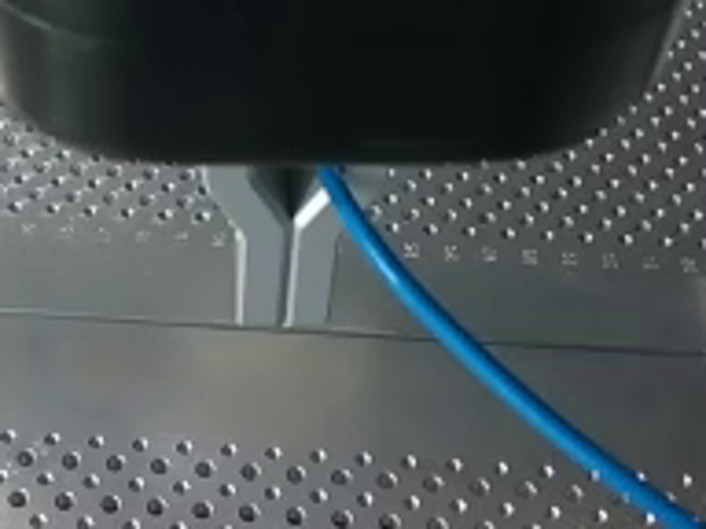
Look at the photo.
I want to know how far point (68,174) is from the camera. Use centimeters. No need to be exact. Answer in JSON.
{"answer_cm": 57}
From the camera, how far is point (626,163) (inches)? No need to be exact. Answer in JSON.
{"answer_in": 24}
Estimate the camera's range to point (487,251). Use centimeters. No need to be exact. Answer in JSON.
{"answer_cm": 56}
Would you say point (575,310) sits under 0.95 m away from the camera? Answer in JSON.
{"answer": true}
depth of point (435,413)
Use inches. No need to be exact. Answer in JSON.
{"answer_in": 20}
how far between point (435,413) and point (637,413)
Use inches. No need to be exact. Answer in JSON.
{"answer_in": 4}
